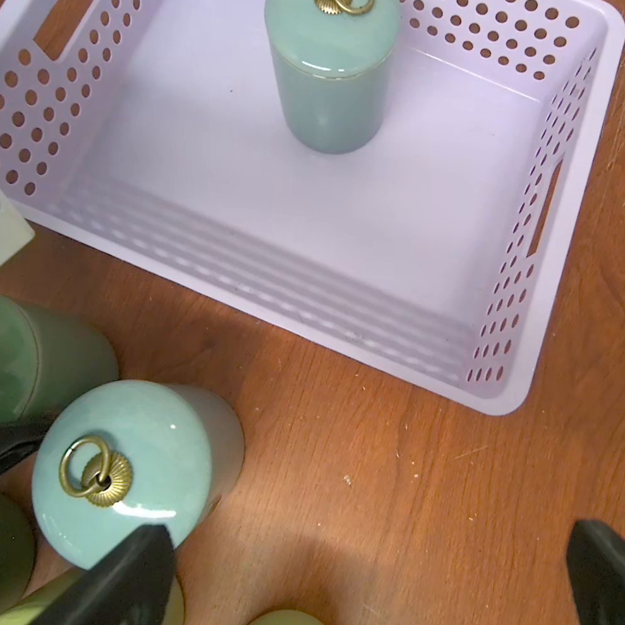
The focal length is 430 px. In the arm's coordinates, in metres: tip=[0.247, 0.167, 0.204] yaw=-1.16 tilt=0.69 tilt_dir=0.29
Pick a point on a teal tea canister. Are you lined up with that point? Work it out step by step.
Teal tea canister: pixel (332, 12)
Spot straight below the gripper: (347, 458)
Error right in the picture ≈ -0.017 m
Error up in the picture ≈ 0.229 m
Picture right, in the arm's axes = (cos(yaw), sin(yaw)) = (cos(-1.16), sin(-1.16)) = (0.399, -0.917)
Picture up, in the arm's axes = (-sin(yaw), cos(yaw)) = (0.917, 0.399)
Move = error right × picture right + error up × picture up = -0.017 × (0.399, -0.917) + 0.229 × (0.917, 0.399) = (0.203, 0.107) m
Goal = tip + move = (0.247, 0.167) + (0.203, 0.107) = (0.450, 0.274) m
Length of the move = √(0.203² + 0.107²) = 0.229 m
Lined up (within 0.02 m)? 0.229 ≥ 0.02, so no
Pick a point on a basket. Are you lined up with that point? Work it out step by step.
Basket: pixel (395, 249)
Spot straight below the gripper: (347, 458)
Error right in the picture ≈ 0.032 m
Error up in the picture ≈ 0.137 m
Picture right, in the arm's axes = (cos(yaw), sin(yaw)) = (cos(-1.16), sin(-1.16)) = (0.399, -0.917)
Picture up, in the arm's axes = (-sin(yaw), cos(yaw)) = (0.917, 0.399)
Move = error right × picture right + error up × picture up = 0.032 × (0.399, -0.917) + 0.137 × (0.917, 0.399) = (0.138, 0.025) m
Goal = tip + move = (0.247, 0.167) + (0.138, 0.025) = (0.385, 0.192) m
Length of the move = √(0.138² + 0.025²) = 0.140 m
Lined up (within 0.02 m)? 0.140 ≥ 0.02, so no
